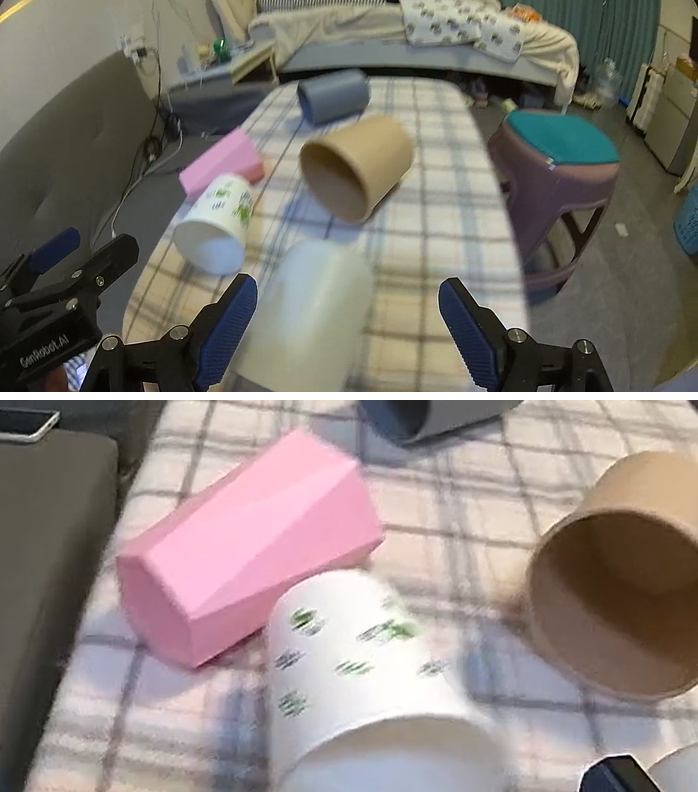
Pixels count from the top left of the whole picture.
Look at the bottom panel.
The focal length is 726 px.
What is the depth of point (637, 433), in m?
0.464
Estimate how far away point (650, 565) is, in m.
0.320
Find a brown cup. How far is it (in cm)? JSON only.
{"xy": [641, 576], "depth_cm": 32.5}
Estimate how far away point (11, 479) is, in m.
0.715
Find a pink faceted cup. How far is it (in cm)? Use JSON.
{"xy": [253, 546], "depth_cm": 26.6}
